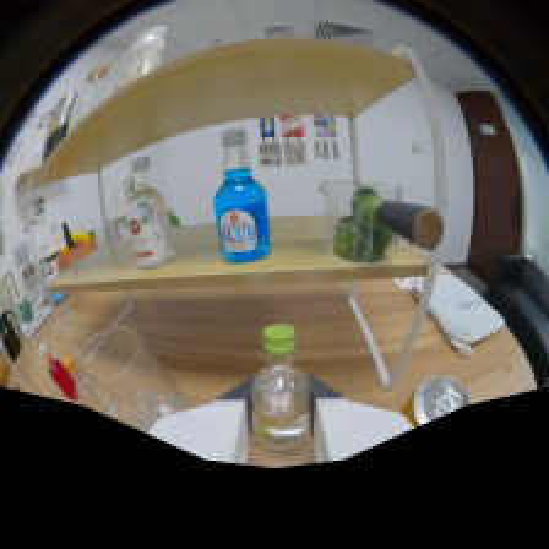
- the blue bottle at <241, 216> observed depth: 138 millimeters
- the wooden shelf at <246, 263> observed depth: 153 millimeters
- pixel <341, 410> observed depth: 77 millimeters
- pixel <224, 251> observed depth: 155 millimeters
- pixel <420, 246> observed depth: 78 millimeters
- pixel <334, 136> observed depth: 1560 millimeters
- pixel <400, 329> distance from lens: 288 millimeters
- farther one between pixel <280, 180> and pixel <420, 300>: pixel <280, 180>
